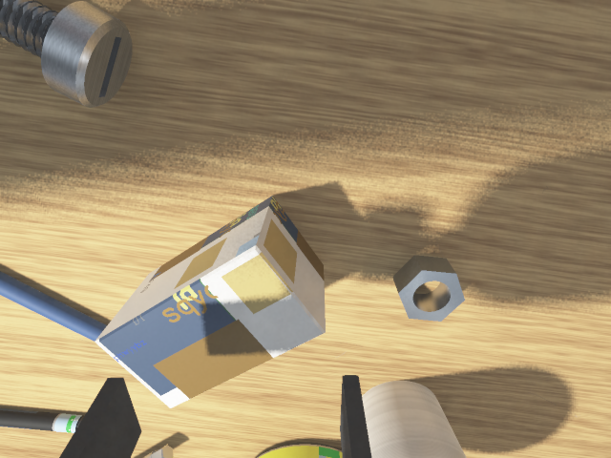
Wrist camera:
What's the depth to the box at (221, 307)? Roughly is fine. -> 12 cm
Along the viewing direction, how far away is the spot at (10, 137)? Roughly is fine. -> 15 cm
For this image, determine the depth of the pen at (50, 307). Roughly is fine. -> 17 cm
Depth reading at the nut at (434, 299)? Roughly is fine. -> 17 cm
the depth at the spot at (91, 189)? Roughly is fine. -> 15 cm
The spot at (91, 189) from the spot at (350, 261), distance? Roughly is fine. -> 12 cm
From the camera, how far is the spot at (131, 153)? Roughly is fine. -> 15 cm
